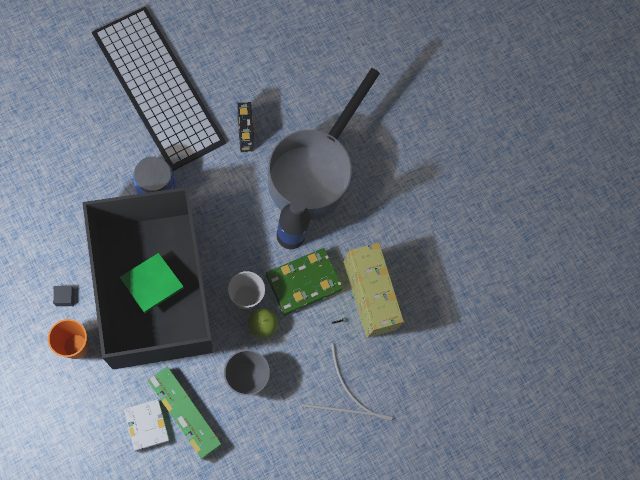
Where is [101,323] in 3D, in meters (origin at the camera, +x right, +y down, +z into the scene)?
(-0.402, 0.154, 1.805)

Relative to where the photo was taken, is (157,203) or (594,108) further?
(594,108)

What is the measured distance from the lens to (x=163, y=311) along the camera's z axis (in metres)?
1.98

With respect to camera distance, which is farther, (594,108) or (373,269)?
(594,108)

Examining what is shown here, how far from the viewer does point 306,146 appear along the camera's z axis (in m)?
2.10

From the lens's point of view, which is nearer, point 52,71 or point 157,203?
point 157,203

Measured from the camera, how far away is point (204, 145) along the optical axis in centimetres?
206.5

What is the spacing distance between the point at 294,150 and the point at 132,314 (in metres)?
0.48

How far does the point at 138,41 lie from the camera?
2110 millimetres

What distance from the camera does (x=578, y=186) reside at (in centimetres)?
213.7

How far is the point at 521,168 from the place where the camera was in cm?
213.6

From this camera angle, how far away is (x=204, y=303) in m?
1.83

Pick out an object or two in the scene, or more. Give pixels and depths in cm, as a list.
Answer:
- keyboard (158, 88): 208.8 cm

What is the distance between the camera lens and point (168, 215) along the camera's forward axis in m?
2.02

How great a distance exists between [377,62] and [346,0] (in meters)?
0.16

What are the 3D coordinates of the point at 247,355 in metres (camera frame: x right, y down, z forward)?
(-0.143, 0.227, 1.930)

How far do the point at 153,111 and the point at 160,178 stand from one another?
19.5 cm

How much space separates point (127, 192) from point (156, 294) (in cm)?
24.9
